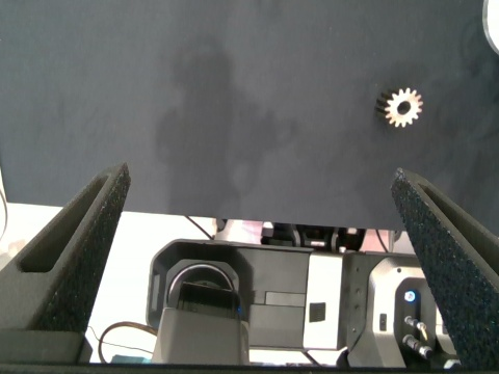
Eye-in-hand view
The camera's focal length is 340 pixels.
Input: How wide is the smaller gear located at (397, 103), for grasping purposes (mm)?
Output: ~44 millimeters.
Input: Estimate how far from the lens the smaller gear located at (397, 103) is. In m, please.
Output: ~0.363 meters.
